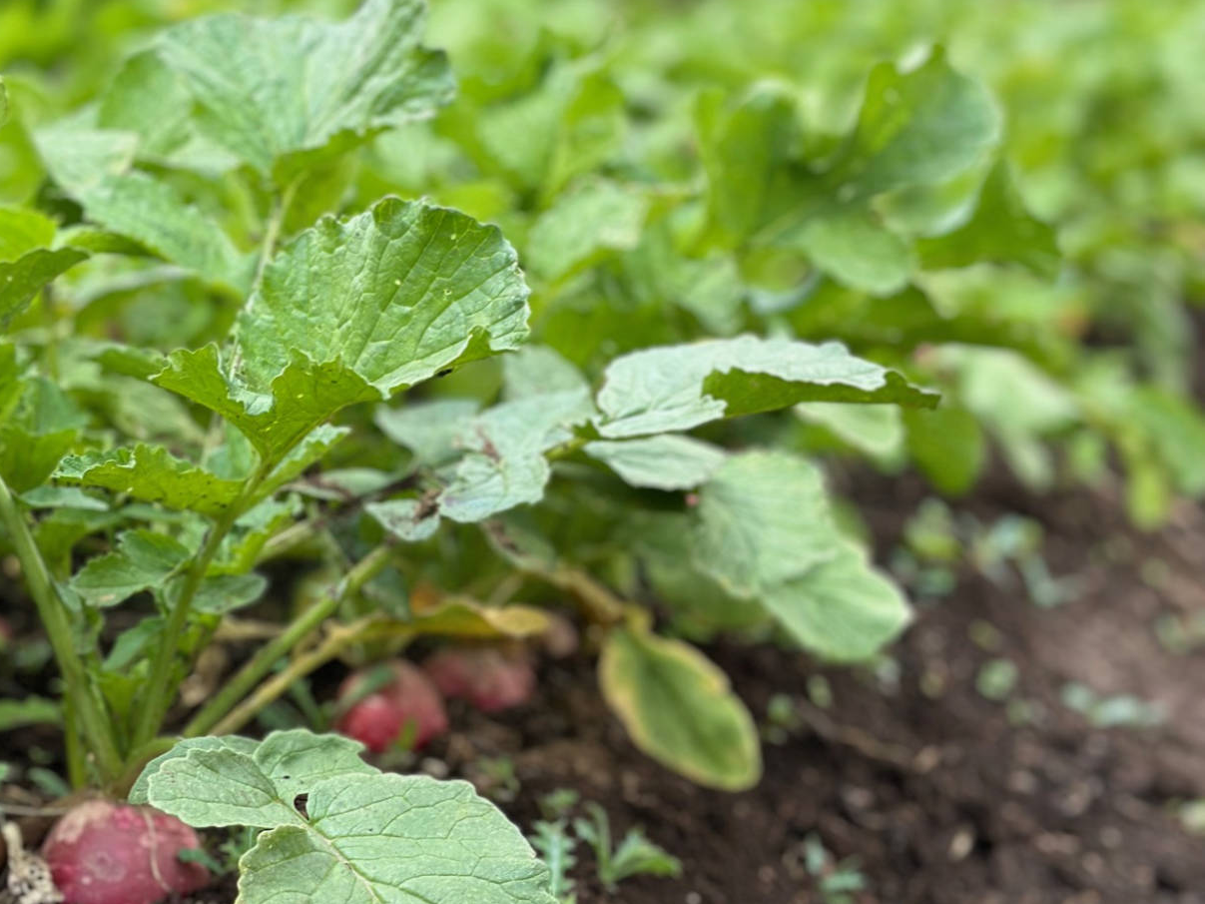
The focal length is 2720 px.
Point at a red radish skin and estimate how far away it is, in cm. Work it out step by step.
Location: (120, 856)
Opposite edges: (42, 852), (206, 868)
Size in the image = sqrt((206 - 42)^2 + (868 - 852)^2) = 165 px
Physical size ≈ 3.9 cm
Depth = focal length * physical size / size in the image = 2720 * 3.9 / 165 = 64.3 cm
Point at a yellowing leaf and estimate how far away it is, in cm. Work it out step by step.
Location: (679, 708)
Opposite edges: (609, 634), (753, 784)
Size in the image = sqrt((753 - 609)^2 + (784 - 634)^2) = 208 px
Physical size ≈ 5.9 cm
Depth = focal length * physical size / size in the image = 2720 * 5.9 / 208 = 77.2 cm
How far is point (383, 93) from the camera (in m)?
0.690
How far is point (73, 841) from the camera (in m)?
0.640
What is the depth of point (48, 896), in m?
0.642
